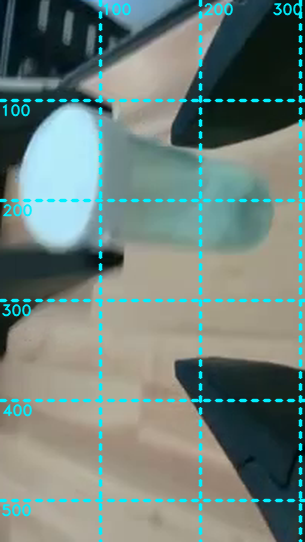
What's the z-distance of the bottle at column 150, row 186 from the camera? 0.093 m
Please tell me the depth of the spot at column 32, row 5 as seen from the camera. 0.708 m
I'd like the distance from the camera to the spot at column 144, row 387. 0.402 m
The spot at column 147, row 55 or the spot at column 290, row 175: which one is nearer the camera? The spot at column 290, row 175
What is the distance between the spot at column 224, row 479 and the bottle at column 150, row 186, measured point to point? 0.292 m
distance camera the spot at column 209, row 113 0.092 m
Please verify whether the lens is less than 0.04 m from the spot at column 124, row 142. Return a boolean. False
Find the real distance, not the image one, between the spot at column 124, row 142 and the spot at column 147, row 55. 0.435 m
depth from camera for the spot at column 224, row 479 0.333 m
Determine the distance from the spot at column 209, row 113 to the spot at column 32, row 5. 0.733 m
